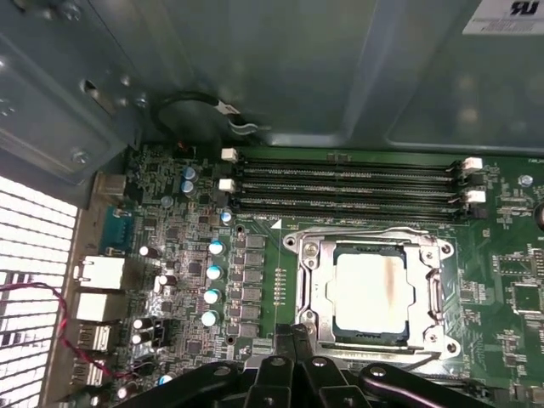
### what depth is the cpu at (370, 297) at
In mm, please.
191 mm

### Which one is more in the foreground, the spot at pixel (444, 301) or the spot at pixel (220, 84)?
the spot at pixel (220, 84)

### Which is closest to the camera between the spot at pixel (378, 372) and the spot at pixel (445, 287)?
the spot at pixel (378, 372)

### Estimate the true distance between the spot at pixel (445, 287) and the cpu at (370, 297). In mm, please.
48 mm

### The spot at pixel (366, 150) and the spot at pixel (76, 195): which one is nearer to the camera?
the spot at pixel (76, 195)

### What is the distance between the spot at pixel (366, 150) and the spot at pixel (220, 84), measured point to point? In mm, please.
106 mm

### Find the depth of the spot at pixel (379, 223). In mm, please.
208 mm

